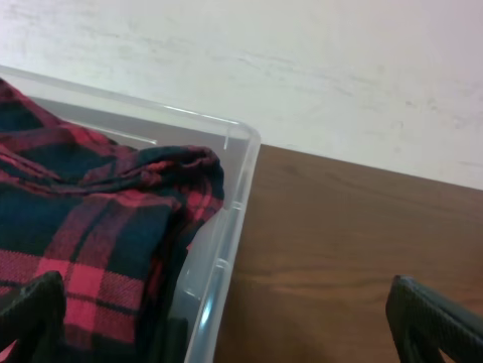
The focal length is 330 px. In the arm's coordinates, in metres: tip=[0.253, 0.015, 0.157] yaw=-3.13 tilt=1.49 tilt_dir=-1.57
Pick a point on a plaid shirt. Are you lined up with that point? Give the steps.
Plaid shirt: pixel (28, 202)
Going straight down, the gripper lands: below the image
Gap right in the image ≈ -0.098 m
Gap up in the image ≈ 0.073 m
Image right, in the arm's axes = (cos(yaw), sin(yaw)) = (cos(-3.13), sin(-3.13)) = (-1.000, -0.012)
Image up, in the arm's axes = (-sin(yaw), cos(yaw)) = (0.012, -1.000)
Move = gap right · image right + gap up · image up = -0.098 · (-1.000, -0.012) + 0.073 · (0.012, -1.000) = (0.099, -0.072) m
New position = tip + move = (0.253, 0.015) + (0.099, -0.072) = (0.352, -0.057) m
Length of the move = √(0.099² + (-0.072)²) = 0.122 m
Lined up (within 0.02 m)? 0.122 ≥ 0.02, so no
